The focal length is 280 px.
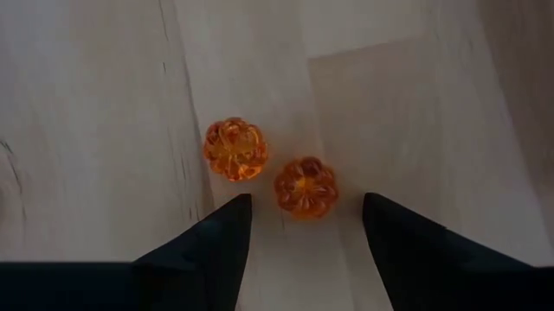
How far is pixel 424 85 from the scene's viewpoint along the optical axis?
0.353ft

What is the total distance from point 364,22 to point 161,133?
9.1cm

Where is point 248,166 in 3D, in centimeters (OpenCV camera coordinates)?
(-1.1, 0.3, 10.2)

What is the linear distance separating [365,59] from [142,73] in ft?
0.29

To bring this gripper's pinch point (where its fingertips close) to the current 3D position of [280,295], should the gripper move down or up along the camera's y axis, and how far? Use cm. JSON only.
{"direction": "down", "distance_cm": 3.6}

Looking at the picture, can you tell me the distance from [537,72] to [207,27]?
0.13 m

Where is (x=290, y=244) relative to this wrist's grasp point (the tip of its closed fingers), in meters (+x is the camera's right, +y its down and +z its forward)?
(-0.006, 0.016, 0.001)

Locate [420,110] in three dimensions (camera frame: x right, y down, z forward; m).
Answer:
(0.054, -0.018, 0.108)

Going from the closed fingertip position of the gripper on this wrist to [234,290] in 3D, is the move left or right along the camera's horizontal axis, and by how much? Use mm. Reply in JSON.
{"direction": "left", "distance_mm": 24}

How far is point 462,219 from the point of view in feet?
0.35

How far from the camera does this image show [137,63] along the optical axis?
0.11 m

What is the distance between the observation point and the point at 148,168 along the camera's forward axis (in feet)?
0.37

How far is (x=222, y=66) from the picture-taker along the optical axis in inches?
4.35

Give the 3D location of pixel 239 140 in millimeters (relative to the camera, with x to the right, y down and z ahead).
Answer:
(-14, -6, 102)

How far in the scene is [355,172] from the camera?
0.11 m

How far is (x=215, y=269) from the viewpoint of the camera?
66 mm

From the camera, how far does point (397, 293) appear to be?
81 mm

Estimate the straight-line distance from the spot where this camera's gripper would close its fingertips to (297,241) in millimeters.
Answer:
15

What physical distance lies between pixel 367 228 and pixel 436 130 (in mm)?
47

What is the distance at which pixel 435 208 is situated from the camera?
108mm

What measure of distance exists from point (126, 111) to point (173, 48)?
31mm

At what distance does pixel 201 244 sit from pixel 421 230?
2.20 inches
